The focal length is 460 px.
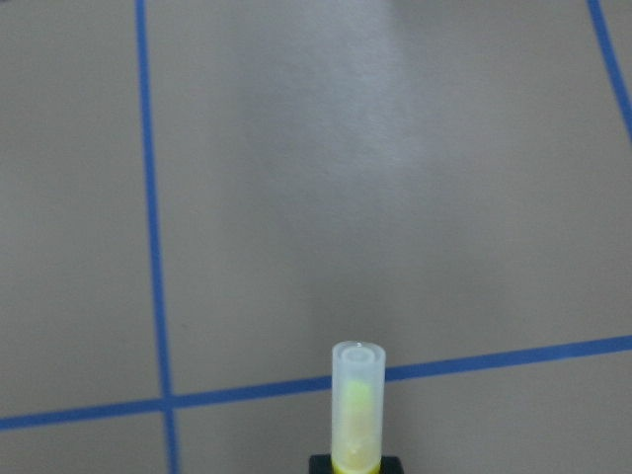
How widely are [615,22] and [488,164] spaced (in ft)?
0.530

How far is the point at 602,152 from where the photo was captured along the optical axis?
0.354m

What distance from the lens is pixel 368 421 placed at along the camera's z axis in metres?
0.147

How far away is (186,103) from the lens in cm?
40.6

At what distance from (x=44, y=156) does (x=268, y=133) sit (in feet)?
0.681

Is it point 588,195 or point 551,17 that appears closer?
point 588,195

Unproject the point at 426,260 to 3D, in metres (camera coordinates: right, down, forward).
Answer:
(0.086, 0.019, 0.355)

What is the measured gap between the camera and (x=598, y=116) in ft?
1.179

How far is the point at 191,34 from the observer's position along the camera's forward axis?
1.374 feet

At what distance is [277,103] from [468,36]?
17.1cm

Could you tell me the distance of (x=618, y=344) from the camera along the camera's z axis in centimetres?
32.6

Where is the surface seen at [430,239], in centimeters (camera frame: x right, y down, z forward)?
(8.9, 0.3, 35.7)

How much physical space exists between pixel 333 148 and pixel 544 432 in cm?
26.5

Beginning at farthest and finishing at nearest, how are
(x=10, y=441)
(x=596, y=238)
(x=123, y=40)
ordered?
(x=123, y=40), (x=10, y=441), (x=596, y=238)

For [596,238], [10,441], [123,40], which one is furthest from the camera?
[123,40]

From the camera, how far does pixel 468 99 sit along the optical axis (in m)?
0.375

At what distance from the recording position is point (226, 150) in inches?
15.48

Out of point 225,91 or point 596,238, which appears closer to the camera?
point 596,238

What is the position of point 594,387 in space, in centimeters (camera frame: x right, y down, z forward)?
(19.8, 10.9, 32.3)

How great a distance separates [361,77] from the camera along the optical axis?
39.0 cm

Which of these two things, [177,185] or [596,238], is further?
[177,185]

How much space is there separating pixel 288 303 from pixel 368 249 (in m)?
0.077

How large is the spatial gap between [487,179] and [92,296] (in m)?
0.339
